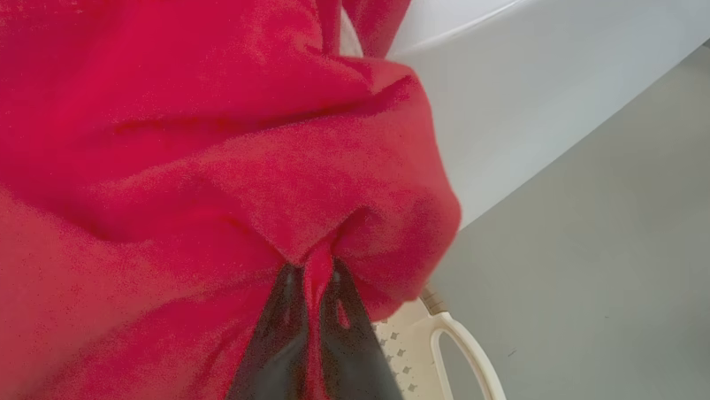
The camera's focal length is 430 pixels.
Which one is closer to the lens, the spot at pixel (x=565, y=349) or the spot at pixel (x=416, y=350), in this image?
=> The spot at pixel (x=416, y=350)
Which one is farther, camera-wise: the spot at pixel (x=645, y=61) or the spot at pixel (x=613, y=317)?
=> The spot at pixel (x=613, y=317)
I'm wondering how far the spot at pixel (x=565, y=349) is from the spot at pixel (x=645, y=61). Roughly is fine. Write numbers in words.
=> Four hundred twenty-seven millimetres
